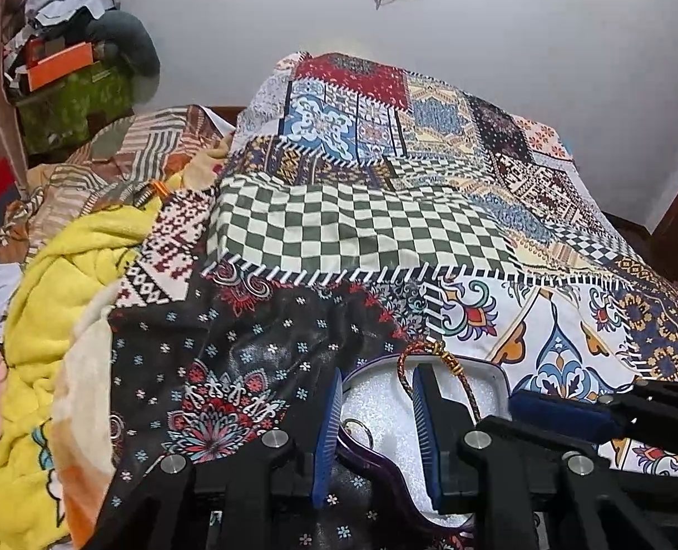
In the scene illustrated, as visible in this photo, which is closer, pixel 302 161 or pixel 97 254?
pixel 97 254

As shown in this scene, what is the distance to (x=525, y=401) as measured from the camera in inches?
5.28

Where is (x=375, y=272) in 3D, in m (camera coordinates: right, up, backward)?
(0.027, 0.002, -0.252)

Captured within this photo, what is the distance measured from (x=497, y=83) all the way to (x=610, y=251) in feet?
4.11

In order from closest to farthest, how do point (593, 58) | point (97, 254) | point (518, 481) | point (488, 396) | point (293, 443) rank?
1. point (518, 481)
2. point (293, 443)
3. point (488, 396)
4. point (97, 254)
5. point (593, 58)

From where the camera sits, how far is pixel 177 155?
0.76 meters

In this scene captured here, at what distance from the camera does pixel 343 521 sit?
0.435 ft

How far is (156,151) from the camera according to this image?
73.9 centimetres

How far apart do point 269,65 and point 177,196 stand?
124.6 cm

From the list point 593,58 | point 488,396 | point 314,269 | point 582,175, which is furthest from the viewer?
point 582,175

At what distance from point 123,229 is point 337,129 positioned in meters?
0.36

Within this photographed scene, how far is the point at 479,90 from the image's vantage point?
1263 millimetres

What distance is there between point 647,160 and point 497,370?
7.110 ft

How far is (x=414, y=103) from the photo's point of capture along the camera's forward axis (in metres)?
0.64

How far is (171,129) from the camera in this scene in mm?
796

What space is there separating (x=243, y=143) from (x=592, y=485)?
0.56 meters

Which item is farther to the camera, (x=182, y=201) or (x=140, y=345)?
(x=182, y=201)

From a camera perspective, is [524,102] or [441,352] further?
[524,102]

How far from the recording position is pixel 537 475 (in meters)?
0.06

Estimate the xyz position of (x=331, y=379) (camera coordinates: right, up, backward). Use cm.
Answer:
(-0.3, -3.4, -10.8)

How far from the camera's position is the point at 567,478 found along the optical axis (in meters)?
0.05

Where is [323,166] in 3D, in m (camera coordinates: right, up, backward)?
(-0.024, 0.159, -0.486)

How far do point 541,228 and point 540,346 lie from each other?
20.3 cm
